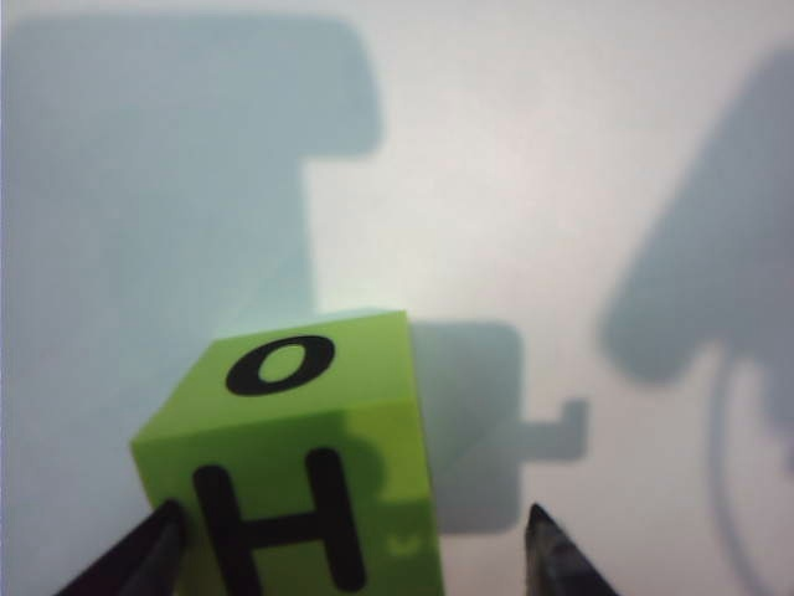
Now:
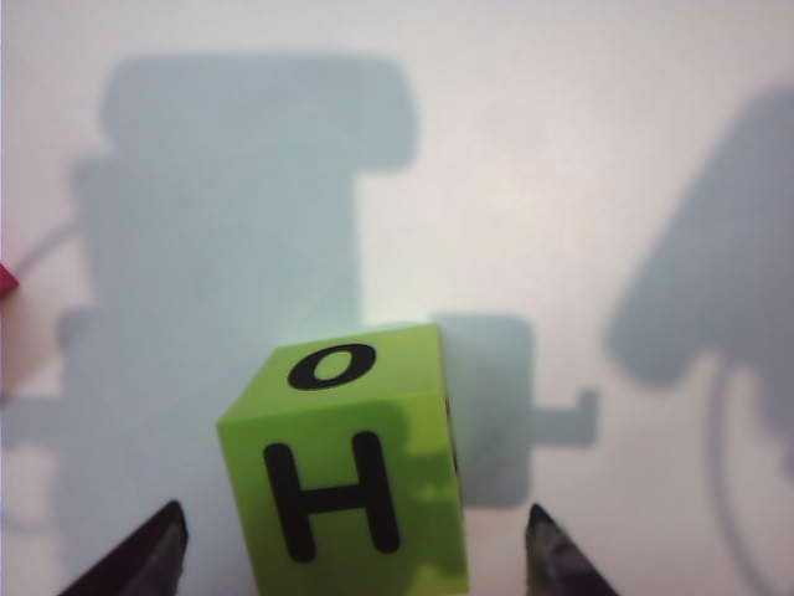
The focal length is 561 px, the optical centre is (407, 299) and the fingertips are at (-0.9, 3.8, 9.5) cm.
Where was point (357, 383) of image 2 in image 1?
[311, 386]
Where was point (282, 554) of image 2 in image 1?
out of view
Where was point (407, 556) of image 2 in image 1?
out of view
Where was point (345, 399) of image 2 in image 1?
[296, 407]
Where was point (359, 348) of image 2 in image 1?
[313, 341]
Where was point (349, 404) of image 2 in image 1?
[300, 414]
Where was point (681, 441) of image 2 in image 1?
[677, 444]
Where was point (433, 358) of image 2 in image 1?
[403, 354]
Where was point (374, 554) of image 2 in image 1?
out of view
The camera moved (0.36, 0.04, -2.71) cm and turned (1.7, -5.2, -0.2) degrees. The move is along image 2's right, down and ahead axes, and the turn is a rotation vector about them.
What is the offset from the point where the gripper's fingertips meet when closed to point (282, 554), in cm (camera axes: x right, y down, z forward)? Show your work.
Same point in image 1: out of view, so can't triangulate
Depth ≈ 12.7 cm
Right of the camera = (x − centre x) × depth / focal length = (282 − 407) × 12.7 / 561 = -2.8 cm
Down from the camera = (y − centre y) × depth / focal length = (554 − 299) × 12.7 / 561 = 5.8 cm
From the fingertips = (right, down, depth) − fingertips = (-2.8, 5.8, 12.7) − (-0.9, 3.8, 9.5) = (-1.9, 2.0, 3.2) cm
If I closed now, would that point be between the fingertips? no
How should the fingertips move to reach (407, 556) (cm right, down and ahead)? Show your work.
Same point in image 1: out of view, so can't triangulate
Depth ≈ 12.5 cm
Right of the camera = (x − centre x) × depth / focal length = (407 − 407) × 12.5 / 561 = 0.0 cm
Down from the camera = (y − centre y) × depth / focal length = (556 − 299) × 12.5 / 561 = 5.7 cm
From the fingertips = (right, down, depth) − fingertips = (0.0, 5.7, 12.5) − (-0.9, 3.8, 9.5) = (0.9, 1.9, 3.0) cm
If I closed now, would that point be between the fingertips? no
